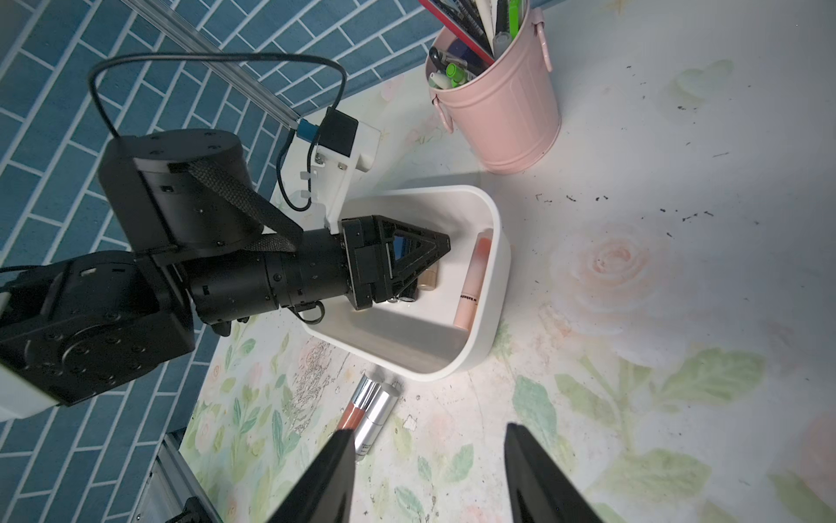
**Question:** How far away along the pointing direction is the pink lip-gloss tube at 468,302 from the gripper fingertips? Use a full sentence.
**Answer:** Counting only the direction the gripper points, the pink lip-gloss tube at 468,302 is ahead of the jaw tips by 7.1 inches.

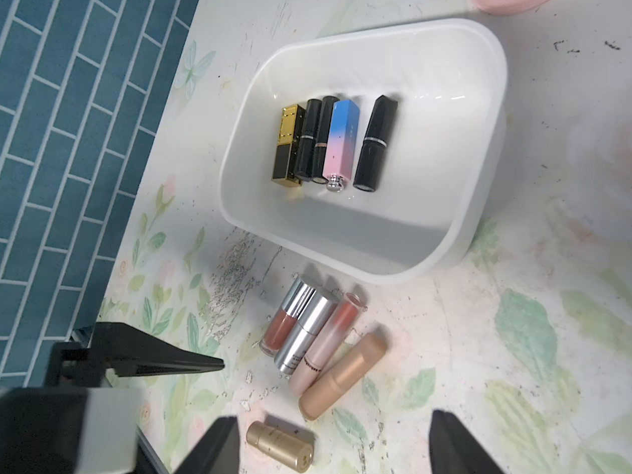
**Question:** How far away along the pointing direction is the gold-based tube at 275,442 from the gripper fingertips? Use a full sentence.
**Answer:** Counting only the direction the gripper points, the gold-based tube at 275,442 is ahead of the jaw tips by 4.8 inches.

